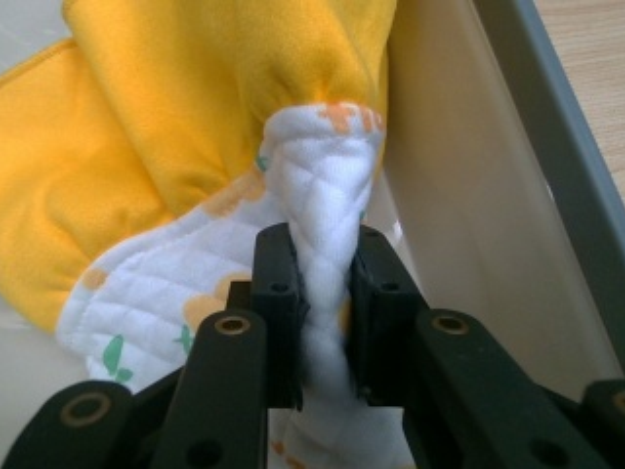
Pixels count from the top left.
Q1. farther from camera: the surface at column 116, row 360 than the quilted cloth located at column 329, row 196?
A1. yes

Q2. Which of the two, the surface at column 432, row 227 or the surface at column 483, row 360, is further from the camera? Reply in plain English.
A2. It's the surface at column 432, row 227.

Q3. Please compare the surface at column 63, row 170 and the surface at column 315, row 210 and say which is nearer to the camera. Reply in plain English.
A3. Looks like the surface at column 315, row 210.

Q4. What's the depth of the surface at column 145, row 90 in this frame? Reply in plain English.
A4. It's 10.8 cm away.

